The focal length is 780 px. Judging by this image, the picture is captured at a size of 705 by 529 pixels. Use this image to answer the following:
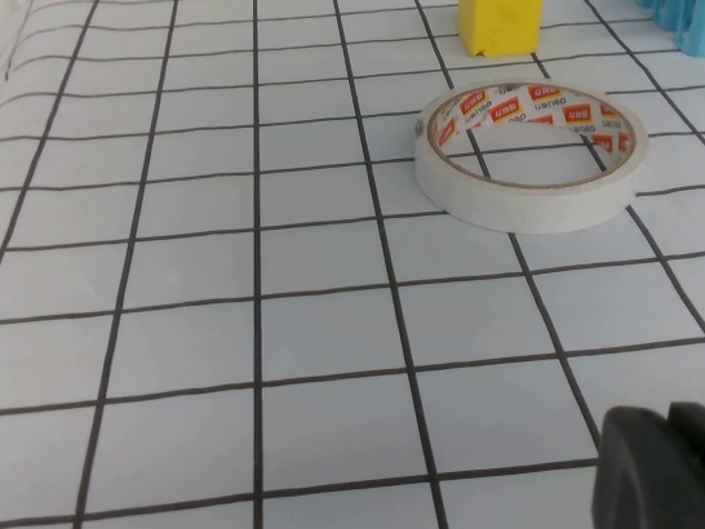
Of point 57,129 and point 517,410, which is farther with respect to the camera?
point 57,129

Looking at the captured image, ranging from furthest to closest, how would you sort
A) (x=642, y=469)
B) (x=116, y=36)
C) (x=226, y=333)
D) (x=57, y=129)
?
1. (x=116, y=36)
2. (x=57, y=129)
3. (x=226, y=333)
4. (x=642, y=469)

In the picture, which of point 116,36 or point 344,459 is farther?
point 116,36

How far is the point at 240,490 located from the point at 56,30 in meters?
0.361

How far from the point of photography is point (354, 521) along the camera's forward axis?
0.217 metres

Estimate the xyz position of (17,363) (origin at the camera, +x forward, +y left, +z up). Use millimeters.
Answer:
(268, 113, -33)

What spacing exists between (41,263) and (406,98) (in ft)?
0.642

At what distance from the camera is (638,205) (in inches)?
12.73

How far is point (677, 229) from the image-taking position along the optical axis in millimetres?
310

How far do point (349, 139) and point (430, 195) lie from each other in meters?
0.063

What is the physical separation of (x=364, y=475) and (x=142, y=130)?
23.0 cm

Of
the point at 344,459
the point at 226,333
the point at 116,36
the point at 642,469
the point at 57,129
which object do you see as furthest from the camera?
the point at 116,36

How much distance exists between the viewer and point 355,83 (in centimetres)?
41.8

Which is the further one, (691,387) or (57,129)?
(57,129)

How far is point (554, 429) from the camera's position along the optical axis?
23.8cm

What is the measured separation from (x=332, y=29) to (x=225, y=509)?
33.0 centimetres

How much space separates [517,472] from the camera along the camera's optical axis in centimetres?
22.7

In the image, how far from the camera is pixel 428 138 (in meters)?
0.336

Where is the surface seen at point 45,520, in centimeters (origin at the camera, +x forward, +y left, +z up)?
(22.1, 8.5, -7.1)

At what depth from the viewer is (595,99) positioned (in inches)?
14.06

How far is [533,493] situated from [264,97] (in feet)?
0.857

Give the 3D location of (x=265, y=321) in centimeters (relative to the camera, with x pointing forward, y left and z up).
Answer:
(27.9, 3.1, -2.0)

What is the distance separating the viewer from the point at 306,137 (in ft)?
1.238
